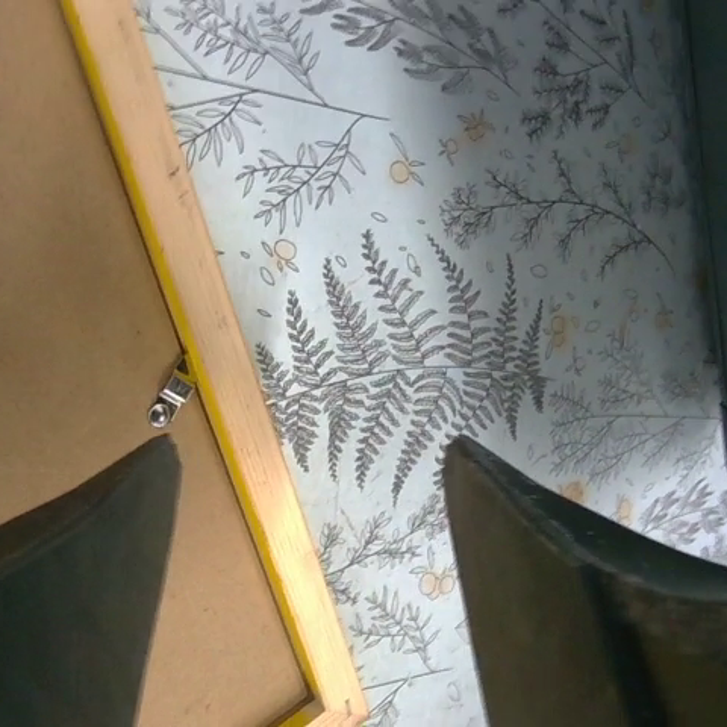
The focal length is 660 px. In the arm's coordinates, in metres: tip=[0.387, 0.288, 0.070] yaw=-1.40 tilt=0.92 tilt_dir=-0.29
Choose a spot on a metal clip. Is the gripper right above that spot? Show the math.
Metal clip: pixel (174, 394)
Spot straight below the gripper: (216, 419)
Gap right in the picture: about -0.011 m
Gap up in the picture: about 0.007 m
Picture right, in the arm's axes = (cos(yaw), sin(yaw)) = (cos(-1.40), sin(-1.40)) = (0.170, -0.985)
Picture up, in the arm's axes = (-sin(yaw), cos(yaw)) = (0.985, 0.170)
Move = gap right * picture right + gap up * picture up = -0.011 * (0.170, -0.985) + 0.007 * (0.985, 0.170) = (0.005, 0.012) m
New position = tip + move = (0.387, 0.288) + (0.005, 0.012) = (0.392, 0.300) m
Length of the move = sqrt(0.005^2 + 0.012^2) = 0.013 m
Lined up (within 0.02 m)? 0.013 < 0.02, so yes
